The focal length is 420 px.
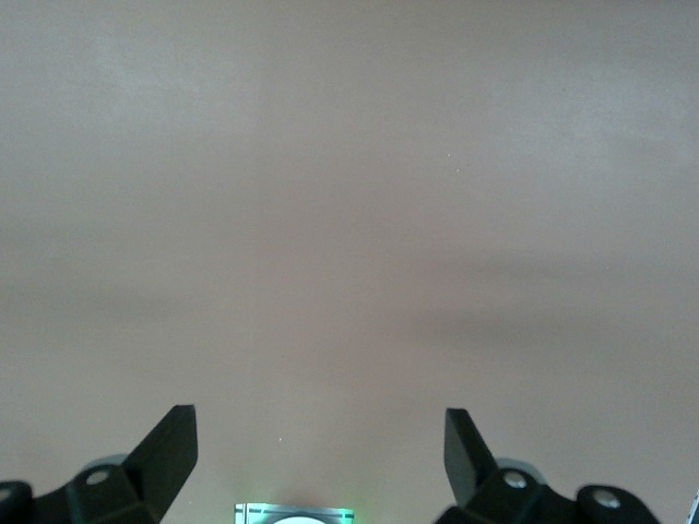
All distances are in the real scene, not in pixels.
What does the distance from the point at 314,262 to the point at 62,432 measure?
47.1cm

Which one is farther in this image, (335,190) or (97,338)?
(97,338)

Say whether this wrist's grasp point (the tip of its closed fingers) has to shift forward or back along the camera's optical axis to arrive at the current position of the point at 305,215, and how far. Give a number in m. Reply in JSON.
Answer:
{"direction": "forward", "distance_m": 0.401}

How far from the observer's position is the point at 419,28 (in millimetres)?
511

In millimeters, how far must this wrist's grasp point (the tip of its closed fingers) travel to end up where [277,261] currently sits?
430

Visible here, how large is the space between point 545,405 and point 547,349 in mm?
93

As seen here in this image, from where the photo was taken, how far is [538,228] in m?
0.576

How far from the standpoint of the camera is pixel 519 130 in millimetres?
544

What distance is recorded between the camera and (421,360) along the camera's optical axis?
2.035ft

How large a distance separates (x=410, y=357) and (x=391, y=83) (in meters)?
0.376

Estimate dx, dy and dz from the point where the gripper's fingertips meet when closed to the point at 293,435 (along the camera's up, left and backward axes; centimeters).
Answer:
(-20.4, 8.0, -48.3)

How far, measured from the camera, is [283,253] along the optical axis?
577 millimetres

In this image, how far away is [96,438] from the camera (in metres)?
0.642

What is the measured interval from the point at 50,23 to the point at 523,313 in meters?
0.712

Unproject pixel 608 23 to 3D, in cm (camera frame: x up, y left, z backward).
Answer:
(29.5, -31.5, -51.4)

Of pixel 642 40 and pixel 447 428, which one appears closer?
pixel 447 428

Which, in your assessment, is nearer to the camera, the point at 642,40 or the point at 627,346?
the point at 642,40

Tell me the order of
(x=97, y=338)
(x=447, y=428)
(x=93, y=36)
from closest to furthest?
(x=447, y=428)
(x=93, y=36)
(x=97, y=338)

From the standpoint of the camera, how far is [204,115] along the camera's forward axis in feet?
1.740

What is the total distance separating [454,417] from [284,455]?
592 mm

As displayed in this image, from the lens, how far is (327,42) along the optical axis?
51.3cm

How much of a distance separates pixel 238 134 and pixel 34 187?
279 mm

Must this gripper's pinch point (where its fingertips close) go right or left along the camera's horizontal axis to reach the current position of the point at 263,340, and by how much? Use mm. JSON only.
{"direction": "left", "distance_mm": 116}

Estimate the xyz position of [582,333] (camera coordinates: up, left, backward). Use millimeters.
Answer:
(-103, -338, -616)

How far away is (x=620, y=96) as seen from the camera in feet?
1.758

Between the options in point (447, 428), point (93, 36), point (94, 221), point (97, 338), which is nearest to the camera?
point (447, 428)

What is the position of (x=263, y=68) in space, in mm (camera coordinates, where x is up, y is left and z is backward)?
(241, 109, -518)
